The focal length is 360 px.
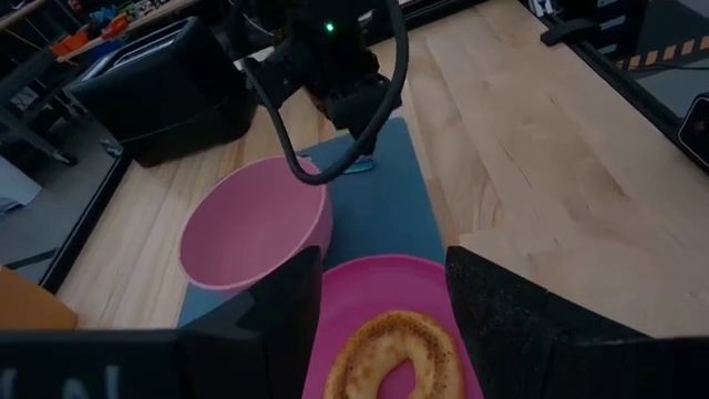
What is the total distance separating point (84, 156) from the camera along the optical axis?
3.152 m

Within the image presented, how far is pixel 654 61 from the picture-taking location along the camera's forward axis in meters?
1.578

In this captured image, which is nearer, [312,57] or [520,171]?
[312,57]

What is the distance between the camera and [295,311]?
76 mm

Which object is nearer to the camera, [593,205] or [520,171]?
[593,205]

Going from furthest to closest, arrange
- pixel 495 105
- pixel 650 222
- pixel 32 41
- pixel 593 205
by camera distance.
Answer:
pixel 32 41
pixel 495 105
pixel 593 205
pixel 650 222

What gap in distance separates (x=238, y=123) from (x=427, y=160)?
33.1 cm

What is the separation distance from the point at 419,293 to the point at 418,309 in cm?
1.3

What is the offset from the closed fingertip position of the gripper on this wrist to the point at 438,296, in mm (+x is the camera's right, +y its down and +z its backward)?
(53, 53, -167)

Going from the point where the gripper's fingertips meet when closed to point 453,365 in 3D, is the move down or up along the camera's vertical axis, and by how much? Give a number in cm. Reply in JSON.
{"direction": "down", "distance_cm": 8.8}

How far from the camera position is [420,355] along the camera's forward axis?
0.801ft

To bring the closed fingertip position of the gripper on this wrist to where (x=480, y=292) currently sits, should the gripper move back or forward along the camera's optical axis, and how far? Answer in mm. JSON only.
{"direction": "back", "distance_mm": 27}

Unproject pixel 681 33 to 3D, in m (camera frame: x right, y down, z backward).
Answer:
(1.477, -0.768, -1.618)

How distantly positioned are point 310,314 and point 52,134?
15.644ft

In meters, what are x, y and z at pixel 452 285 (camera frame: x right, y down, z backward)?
(0.027, 0.023, -0.100)

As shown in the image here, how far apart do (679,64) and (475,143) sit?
1.769 meters

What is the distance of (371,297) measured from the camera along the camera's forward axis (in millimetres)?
302

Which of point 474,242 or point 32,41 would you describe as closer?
point 474,242

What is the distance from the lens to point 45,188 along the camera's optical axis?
2.988m

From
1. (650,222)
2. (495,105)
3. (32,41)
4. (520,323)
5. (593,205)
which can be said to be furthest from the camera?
(32,41)

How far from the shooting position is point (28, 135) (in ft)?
9.744

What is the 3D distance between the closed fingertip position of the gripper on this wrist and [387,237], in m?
0.241

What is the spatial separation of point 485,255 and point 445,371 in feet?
0.358

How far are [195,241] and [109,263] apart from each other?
0.767 feet

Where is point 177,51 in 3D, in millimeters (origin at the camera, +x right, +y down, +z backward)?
(-247, -209, -490)

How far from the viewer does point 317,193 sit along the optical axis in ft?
1.160

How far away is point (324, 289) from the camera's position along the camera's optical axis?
31.1 cm
